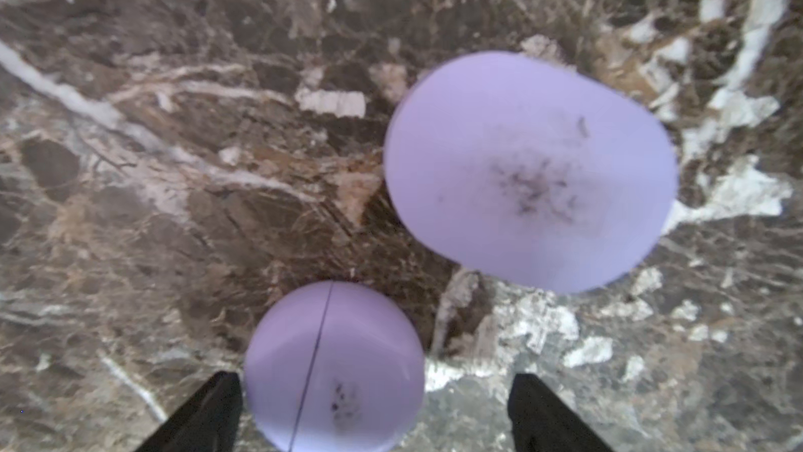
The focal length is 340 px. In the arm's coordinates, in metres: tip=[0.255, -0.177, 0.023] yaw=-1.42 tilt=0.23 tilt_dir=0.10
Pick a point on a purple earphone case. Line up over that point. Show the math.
Purple earphone case: at (335, 374)
Where the gripper would land: (374, 390)
Offset right in the picture ≈ -0.010 m
Offset up in the picture ≈ 0.012 m
Picture right, in the arm's axes = (cos(yaw), sin(yaw)) = (cos(-1.42), sin(-1.42)) = (0.150, -0.989)
Picture up, in the arm's axes = (-sin(yaw), cos(yaw)) = (0.989, 0.150)
Move = offset right × picture right + offset up × picture up = -0.010 × (0.150, -0.989) + 0.012 × (0.989, 0.150) = (0.010, 0.012) m
Goal = tip + move = (0.255, -0.177) + (0.010, 0.012) = (0.265, -0.165) m
Distance to move = √(0.010² + 0.012²) = 0.016 m
Lined up already (within 0.02 m)? 0.016 < 0.02, so yes
